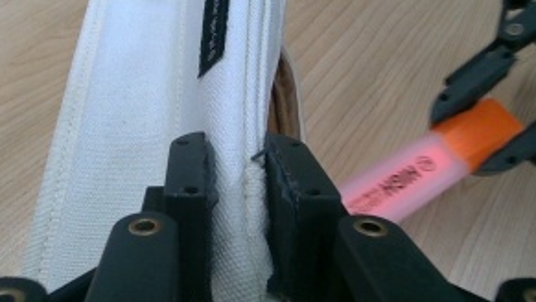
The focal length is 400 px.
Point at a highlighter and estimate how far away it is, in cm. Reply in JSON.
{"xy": [387, 192], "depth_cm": 15.8}
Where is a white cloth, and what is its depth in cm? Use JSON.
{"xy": [137, 98], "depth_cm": 19.1}
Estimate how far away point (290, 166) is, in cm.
9.3
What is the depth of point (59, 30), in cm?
22.7
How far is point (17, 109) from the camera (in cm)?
19.9
